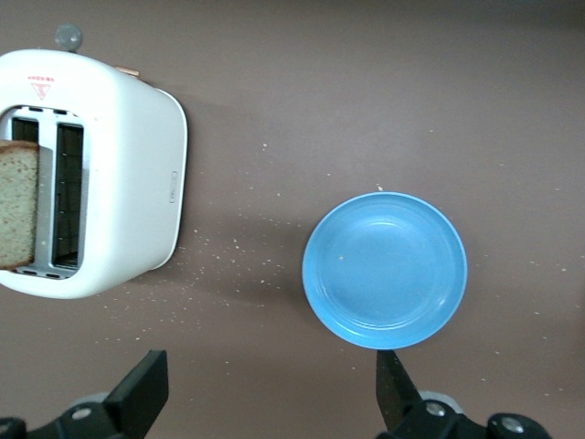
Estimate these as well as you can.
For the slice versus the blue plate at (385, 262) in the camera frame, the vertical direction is up.
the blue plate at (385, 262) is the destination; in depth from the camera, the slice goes farther
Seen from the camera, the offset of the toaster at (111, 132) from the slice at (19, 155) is 7.3 cm to the right, 2.2 cm up and 0.7 cm forward.
